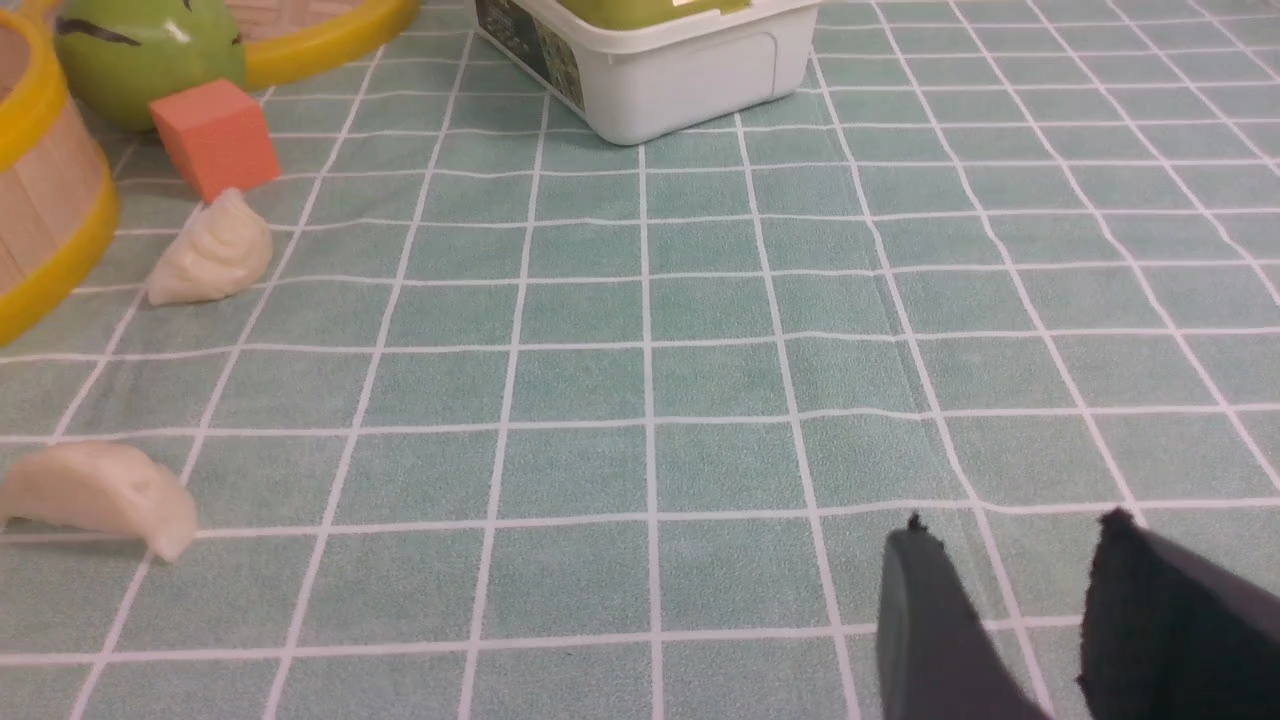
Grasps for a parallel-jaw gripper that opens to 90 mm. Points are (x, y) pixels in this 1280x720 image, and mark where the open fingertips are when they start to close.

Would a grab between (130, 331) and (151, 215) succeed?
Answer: No

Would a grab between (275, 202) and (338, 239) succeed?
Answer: No

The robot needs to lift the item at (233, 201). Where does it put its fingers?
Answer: [[171, 328], [278, 196]]

